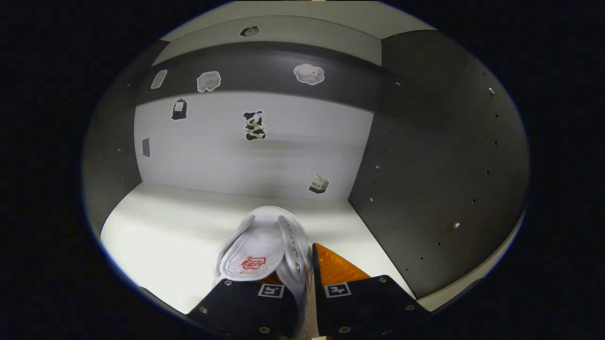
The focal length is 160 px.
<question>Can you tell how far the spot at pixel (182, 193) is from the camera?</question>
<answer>23.9 centimetres</answer>
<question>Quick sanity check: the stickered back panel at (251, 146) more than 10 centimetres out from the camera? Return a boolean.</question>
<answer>true</answer>
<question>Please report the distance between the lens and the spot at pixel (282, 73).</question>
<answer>18.3 centimetres</answer>
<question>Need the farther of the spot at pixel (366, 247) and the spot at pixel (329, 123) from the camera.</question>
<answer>the spot at pixel (329, 123)</answer>
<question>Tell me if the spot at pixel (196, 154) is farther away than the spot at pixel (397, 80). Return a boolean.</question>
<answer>true</answer>
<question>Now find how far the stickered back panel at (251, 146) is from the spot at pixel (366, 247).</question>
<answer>25.9 centimetres</answer>
